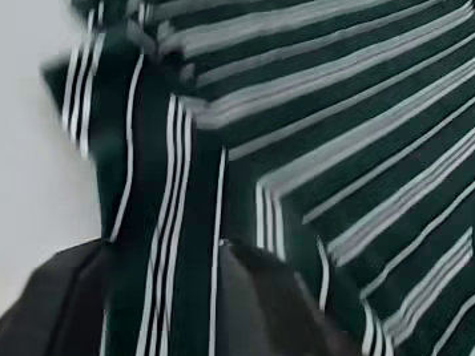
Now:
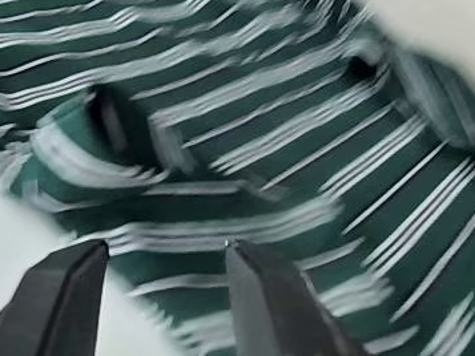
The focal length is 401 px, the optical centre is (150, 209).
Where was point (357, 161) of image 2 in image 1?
[401, 100]
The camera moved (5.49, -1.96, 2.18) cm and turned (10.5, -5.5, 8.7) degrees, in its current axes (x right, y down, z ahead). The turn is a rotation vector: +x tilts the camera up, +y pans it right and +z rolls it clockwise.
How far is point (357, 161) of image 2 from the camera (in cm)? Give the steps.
Same point in image 1: (401, 100)
Lens distortion: small
Without the rotation = (401, 100) rotated by (-10.5, 5.5, -8.7) degrees = (431, 131)
Disparity in x = 431 - 357 = 74 px
Pixels from centre = 431 - 150 = 281 px
Depth = (focal length * move right - pixels from centre * move ahead) / disparity = (401 * 5.49 - 281 * 2.18) / 74 = (2201.49 - 612.58) / 74 = 1588.91 / 74 = 21.5 cm
